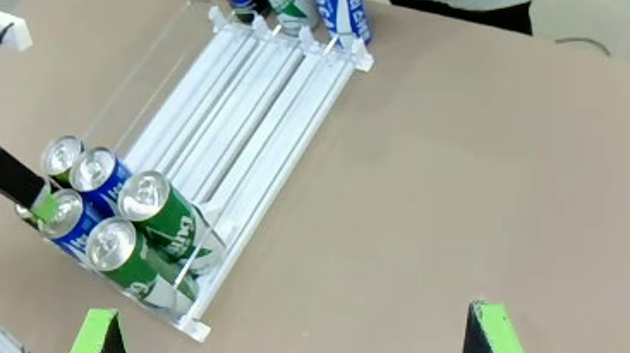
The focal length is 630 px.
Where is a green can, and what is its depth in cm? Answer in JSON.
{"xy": [150, 203], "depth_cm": 53.5}
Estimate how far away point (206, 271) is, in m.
0.627
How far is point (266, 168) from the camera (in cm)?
69.0
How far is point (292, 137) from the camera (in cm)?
70.4
